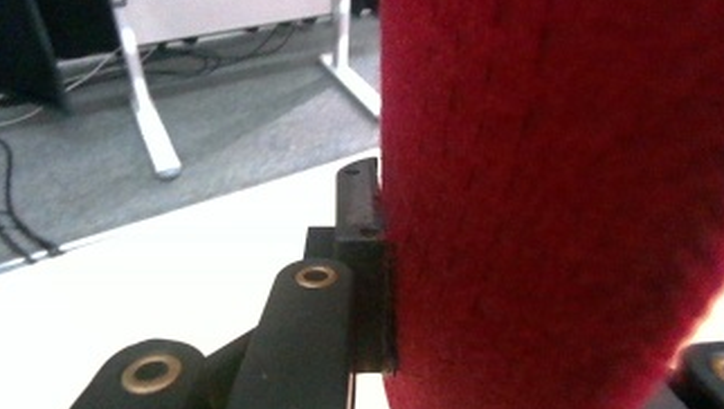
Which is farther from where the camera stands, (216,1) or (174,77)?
(174,77)

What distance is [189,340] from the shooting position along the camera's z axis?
0.356m

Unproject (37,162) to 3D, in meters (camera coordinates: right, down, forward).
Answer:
(-0.970, -0.124, 1.417)

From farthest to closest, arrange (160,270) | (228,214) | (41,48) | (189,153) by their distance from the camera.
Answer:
(189,153)
(41,48)
(228,214)
(160,270)

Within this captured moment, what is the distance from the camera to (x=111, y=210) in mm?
1298

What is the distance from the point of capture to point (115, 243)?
16.55 inches

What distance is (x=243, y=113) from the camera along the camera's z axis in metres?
1.681

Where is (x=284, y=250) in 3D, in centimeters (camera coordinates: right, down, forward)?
(-6.8, 4.0, 42.7)

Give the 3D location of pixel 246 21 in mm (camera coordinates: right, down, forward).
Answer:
(-392, -619, 1612)

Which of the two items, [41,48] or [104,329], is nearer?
[104,329]

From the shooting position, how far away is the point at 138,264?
1.330 ft

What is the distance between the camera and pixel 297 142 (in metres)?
1.574

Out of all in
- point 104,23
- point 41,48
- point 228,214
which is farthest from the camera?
point 104,23

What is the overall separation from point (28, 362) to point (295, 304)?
0.359 m

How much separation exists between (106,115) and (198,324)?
59.51 inches

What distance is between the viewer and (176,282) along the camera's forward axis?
0.395 m

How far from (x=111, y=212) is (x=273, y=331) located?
1.393 metres

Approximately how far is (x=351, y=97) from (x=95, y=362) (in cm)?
155.6

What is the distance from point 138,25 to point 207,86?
0.387 metres

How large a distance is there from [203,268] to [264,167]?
3.579ft

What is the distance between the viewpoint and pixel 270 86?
6.013 feet

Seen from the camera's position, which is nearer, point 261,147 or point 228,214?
point 228,214

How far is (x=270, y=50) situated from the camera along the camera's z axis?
205.3 cm
